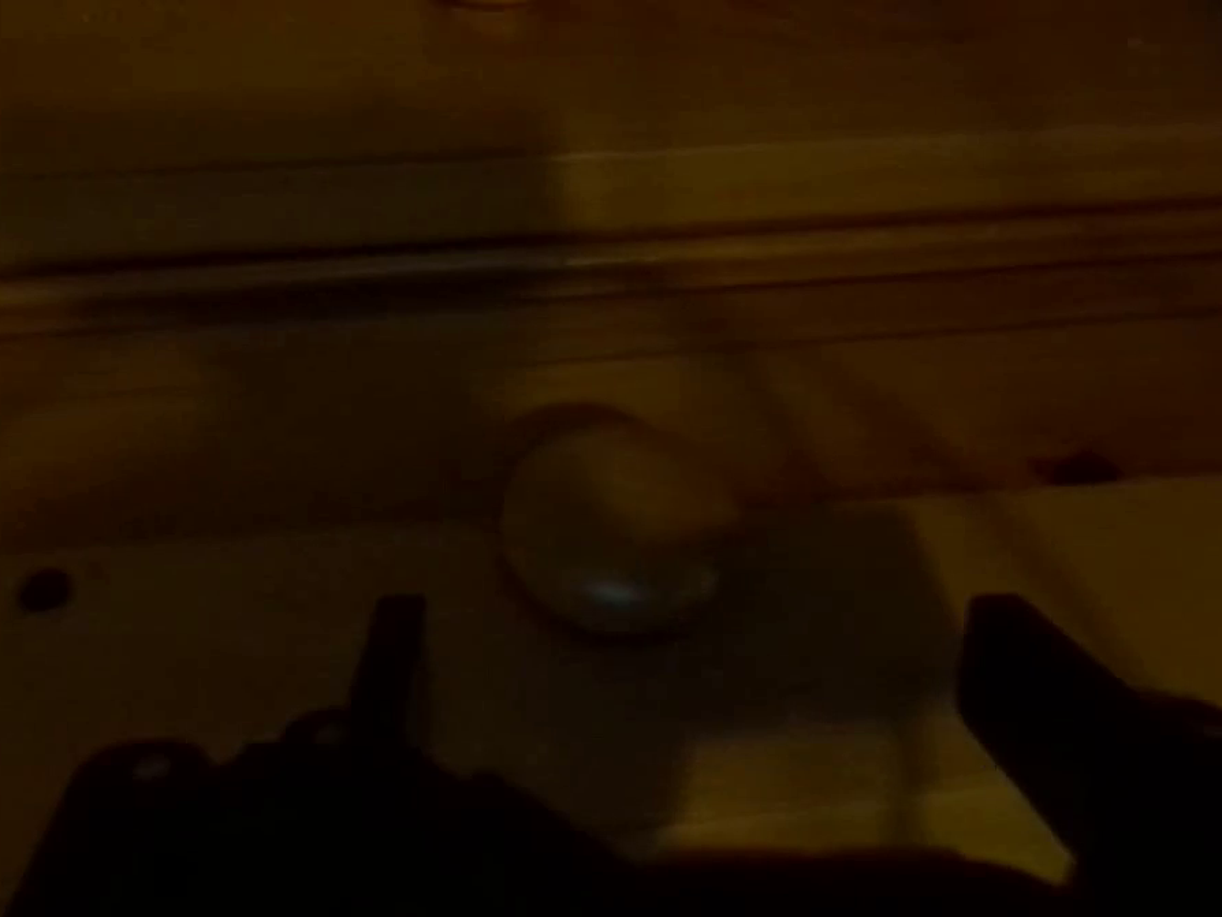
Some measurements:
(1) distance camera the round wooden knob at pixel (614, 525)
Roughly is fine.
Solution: approx. 7 in
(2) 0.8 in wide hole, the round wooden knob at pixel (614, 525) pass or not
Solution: nope
